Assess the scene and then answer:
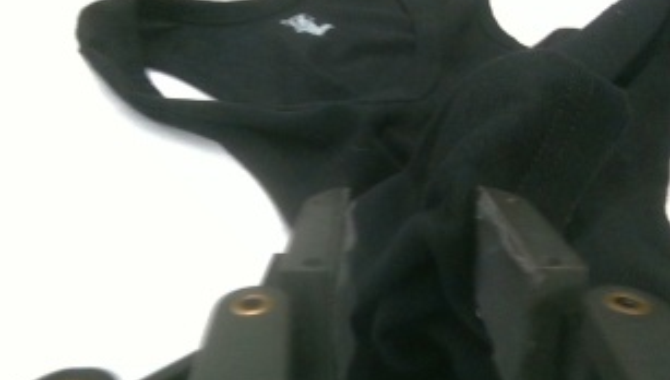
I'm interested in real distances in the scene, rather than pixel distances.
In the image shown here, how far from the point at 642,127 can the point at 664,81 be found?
0.026 m

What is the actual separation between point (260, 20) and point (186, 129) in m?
0.105

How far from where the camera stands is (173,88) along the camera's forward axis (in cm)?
25.1

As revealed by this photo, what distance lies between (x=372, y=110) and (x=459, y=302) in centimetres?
13.4

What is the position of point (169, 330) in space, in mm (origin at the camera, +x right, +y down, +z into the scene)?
(-57, 49, 167)

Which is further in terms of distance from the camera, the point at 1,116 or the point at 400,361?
the point at 1,116

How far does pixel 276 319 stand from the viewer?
66 mm

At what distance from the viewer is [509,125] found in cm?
11.0

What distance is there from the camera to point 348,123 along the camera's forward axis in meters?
0.210

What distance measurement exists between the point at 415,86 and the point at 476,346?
18.7cm

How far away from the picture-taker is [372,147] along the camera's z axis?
205 mm

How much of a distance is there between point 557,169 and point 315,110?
0.123 m

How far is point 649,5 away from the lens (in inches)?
6.84

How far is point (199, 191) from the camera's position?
8.18 inches

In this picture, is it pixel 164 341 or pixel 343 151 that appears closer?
pixel 164 341

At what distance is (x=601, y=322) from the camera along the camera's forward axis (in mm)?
61

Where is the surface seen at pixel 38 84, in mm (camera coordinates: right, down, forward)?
(-147, -53, 245)

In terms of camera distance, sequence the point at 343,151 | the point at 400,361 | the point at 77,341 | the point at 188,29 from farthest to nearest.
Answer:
1. the point at 188,29
2. the point at 343,151
3. the point at 77,341
4. the point at 400,361

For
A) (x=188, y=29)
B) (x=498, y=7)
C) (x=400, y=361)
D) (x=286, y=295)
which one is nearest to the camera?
(x=286, y=295)

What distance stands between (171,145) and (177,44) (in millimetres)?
76

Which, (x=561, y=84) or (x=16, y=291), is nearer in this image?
(x=561, y=84)

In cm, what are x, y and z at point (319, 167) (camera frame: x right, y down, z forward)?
(-0.6, -1.0, 20.8)

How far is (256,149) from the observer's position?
216mm
